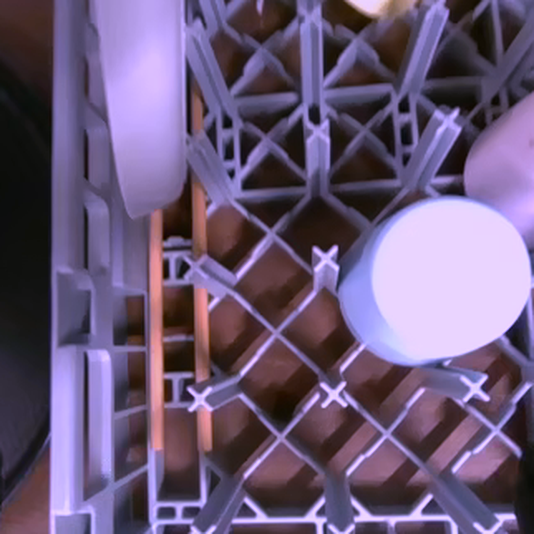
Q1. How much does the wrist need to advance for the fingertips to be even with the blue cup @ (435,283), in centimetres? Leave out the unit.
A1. 10.2

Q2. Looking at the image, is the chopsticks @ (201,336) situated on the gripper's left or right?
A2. left

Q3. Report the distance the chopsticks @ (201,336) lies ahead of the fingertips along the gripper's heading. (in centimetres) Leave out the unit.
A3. 18.0

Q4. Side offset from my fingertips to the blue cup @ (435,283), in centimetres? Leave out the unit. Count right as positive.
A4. +6.4

